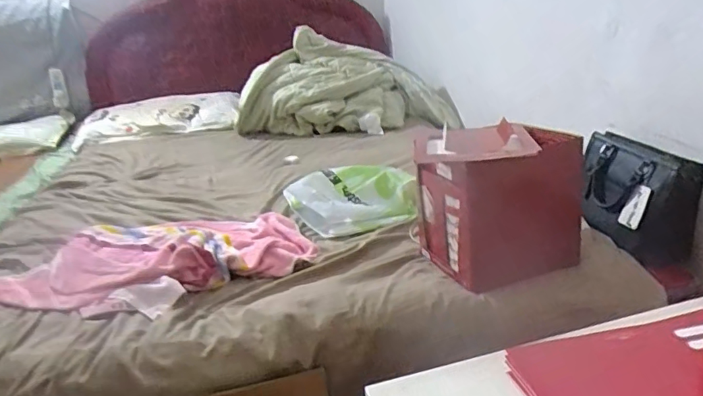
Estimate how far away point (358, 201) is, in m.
1.17
